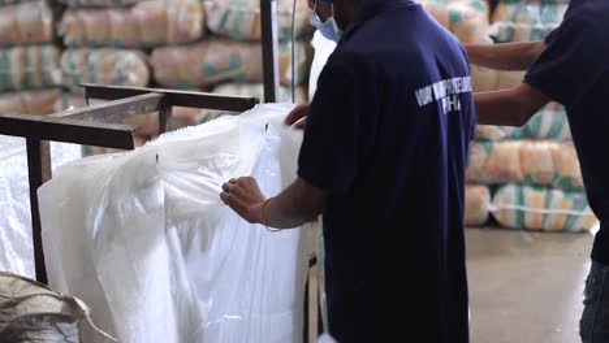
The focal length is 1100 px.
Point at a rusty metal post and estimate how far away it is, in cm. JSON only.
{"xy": [35, 182], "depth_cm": 282.8}
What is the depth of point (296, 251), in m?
3.062
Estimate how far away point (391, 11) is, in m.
2.376
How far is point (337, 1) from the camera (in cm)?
243.2
